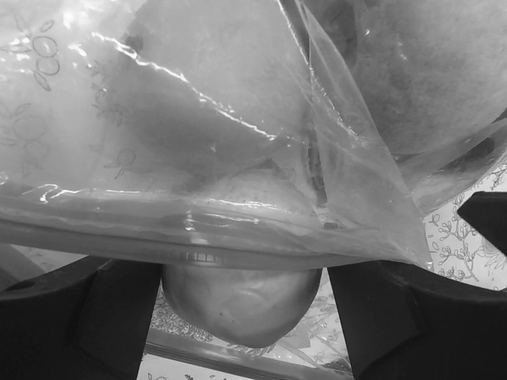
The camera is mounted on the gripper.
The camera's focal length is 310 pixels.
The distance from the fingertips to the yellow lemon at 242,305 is 48 millimeters.
